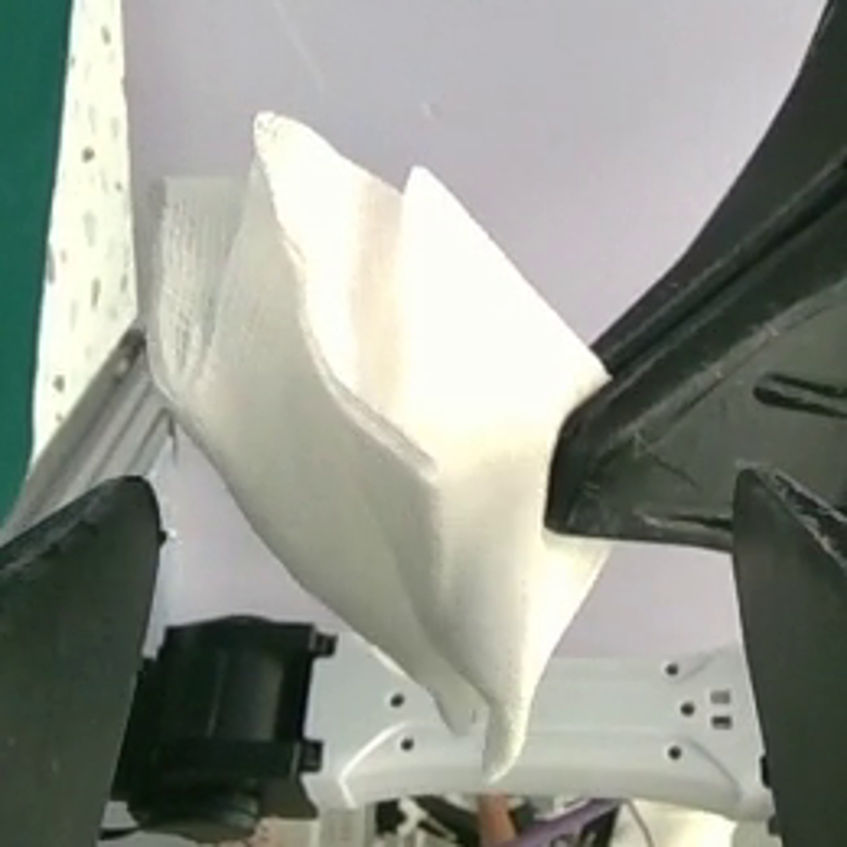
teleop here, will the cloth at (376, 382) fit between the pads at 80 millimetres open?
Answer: yes
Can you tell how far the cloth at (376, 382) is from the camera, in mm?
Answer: about 136 millimetres
